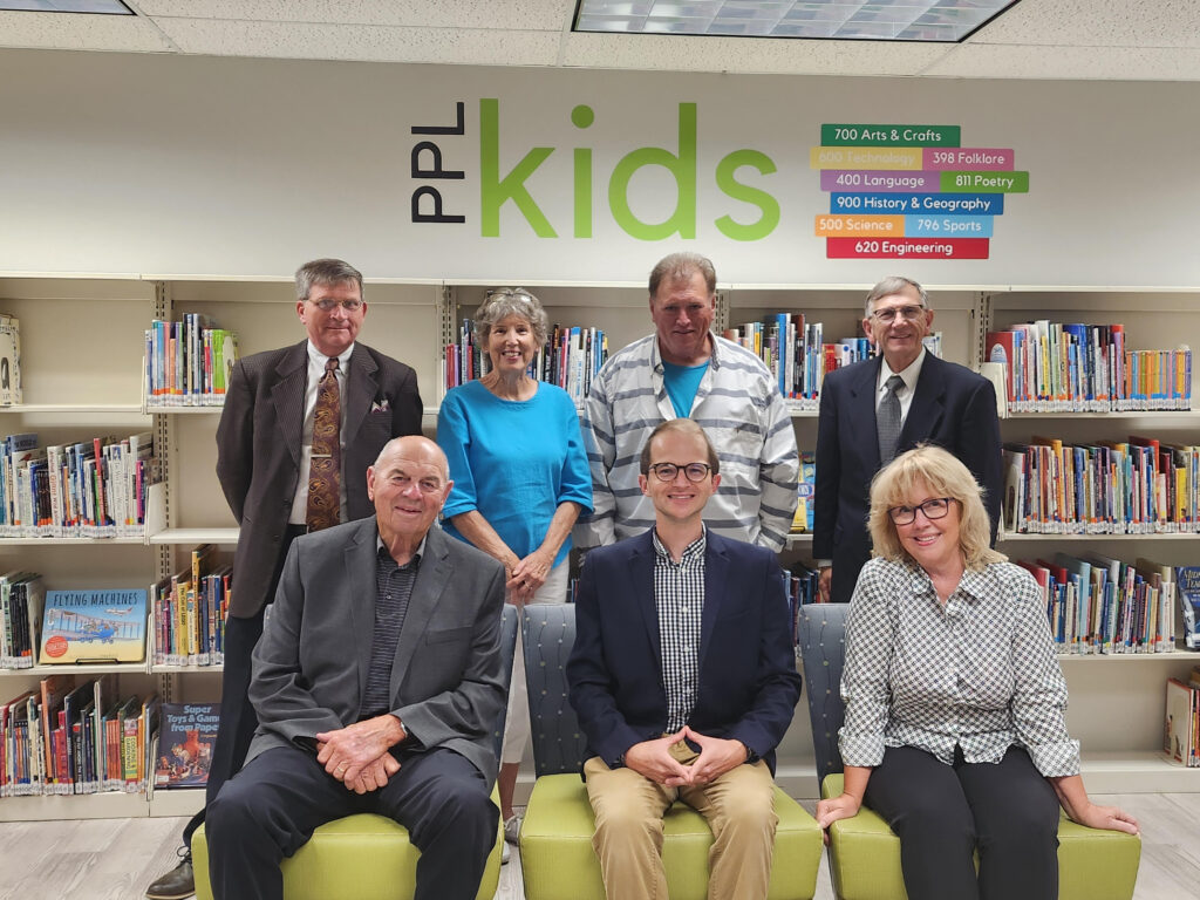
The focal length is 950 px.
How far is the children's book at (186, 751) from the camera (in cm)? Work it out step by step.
Opposite edges: (186, 704), (186, 788)
Real span ≈ 32.2 cm
Span in the image = 788 - 704 = 84 px
Depth = focal length · real span / span in the image = 950 · 32.2 / 84 = 364.2 cm
